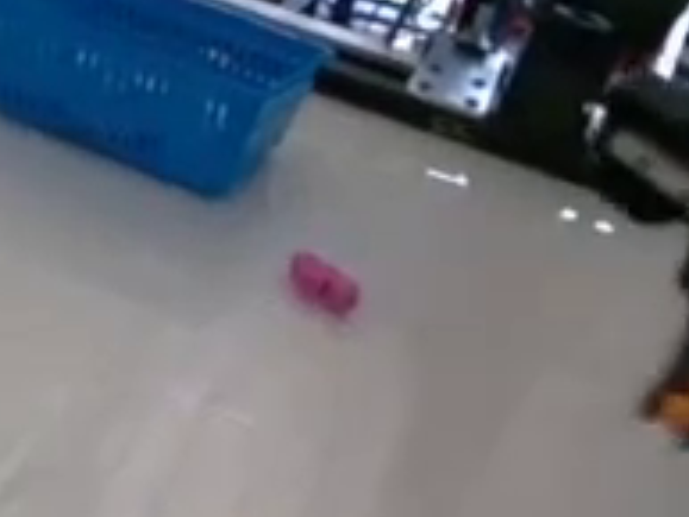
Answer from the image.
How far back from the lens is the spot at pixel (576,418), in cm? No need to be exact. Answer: It's roughly 50 centimeters from the lens.
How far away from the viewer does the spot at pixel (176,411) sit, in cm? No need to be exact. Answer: Roughly 40 centimeters.
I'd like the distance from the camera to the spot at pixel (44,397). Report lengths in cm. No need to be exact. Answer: The camera is 38 centimeters from the spot at pixel (44,397).
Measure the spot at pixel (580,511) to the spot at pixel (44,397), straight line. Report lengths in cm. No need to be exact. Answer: approx 20 centimeters
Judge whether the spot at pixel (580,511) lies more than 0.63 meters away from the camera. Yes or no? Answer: No.
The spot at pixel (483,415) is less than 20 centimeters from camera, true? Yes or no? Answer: No.
